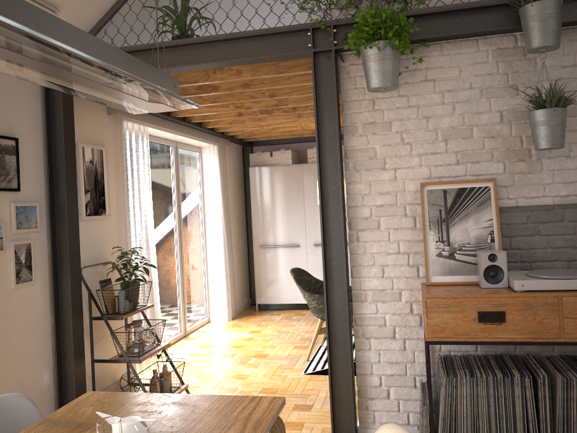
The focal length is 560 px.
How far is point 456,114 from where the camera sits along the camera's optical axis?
3.23 meters

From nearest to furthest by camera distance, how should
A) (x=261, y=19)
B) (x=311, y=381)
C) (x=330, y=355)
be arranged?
(x=330, y=355) → (x=311, y=381) → (x=261, y=19)

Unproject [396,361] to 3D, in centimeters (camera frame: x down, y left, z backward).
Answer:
(85, -63, -335)

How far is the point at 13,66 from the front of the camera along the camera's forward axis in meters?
1.36

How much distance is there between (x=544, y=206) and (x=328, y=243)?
47.9 inches

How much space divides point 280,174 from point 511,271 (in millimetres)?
4856

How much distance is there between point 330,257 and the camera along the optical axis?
3.37m

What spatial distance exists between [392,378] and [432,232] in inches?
35.2

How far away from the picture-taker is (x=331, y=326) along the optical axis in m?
3.38

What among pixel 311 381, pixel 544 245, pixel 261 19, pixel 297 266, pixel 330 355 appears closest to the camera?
pixel 544 245

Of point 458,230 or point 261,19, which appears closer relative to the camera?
point 458,230

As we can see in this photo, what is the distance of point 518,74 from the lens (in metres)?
3.15

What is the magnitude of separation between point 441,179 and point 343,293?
0.88 meters

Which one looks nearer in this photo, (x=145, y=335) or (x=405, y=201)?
(x=405, y=201)

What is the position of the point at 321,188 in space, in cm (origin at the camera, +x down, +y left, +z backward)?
(-17, -20, -336)

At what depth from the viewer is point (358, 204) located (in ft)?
11.0

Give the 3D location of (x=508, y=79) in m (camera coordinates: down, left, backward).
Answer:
(-0.77, -1.24, -3.17)

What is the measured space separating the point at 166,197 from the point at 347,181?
128 inches

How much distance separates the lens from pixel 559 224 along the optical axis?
3.12 m

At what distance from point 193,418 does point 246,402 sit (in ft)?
0.69

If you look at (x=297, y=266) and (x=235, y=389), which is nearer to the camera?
(x=235, y=389)

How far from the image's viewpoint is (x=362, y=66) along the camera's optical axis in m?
3.33

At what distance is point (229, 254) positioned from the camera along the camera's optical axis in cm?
726
